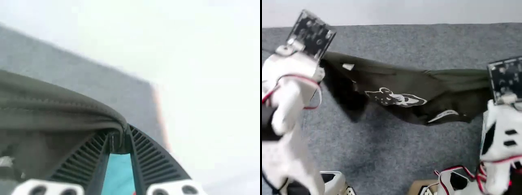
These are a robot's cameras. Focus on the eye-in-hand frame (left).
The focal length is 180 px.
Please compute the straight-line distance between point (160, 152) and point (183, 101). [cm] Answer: roughly 52.1 centimeters
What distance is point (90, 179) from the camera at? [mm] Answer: The camera is 81 millimeters from point (90, 179).
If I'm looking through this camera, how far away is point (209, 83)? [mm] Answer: Its depth is about 532 millimeters.
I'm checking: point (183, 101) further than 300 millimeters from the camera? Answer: yes
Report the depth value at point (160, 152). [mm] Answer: It's 101 millimeters away.
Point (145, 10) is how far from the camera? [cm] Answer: I'd say 47.7 centimeters.
